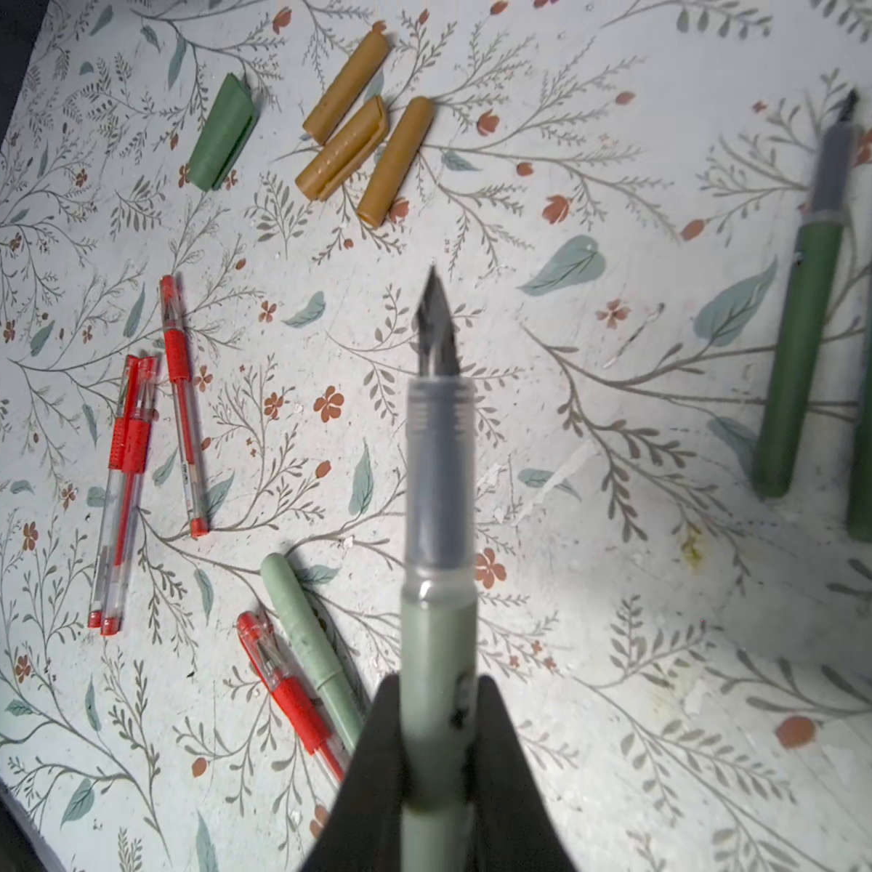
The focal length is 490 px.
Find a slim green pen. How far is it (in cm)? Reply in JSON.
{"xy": [822, 228], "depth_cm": 15.1}
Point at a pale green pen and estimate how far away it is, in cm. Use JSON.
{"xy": [318, 661], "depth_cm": 20.2}
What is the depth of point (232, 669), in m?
0.24
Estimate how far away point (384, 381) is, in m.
0.23
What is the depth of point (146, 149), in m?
0.34
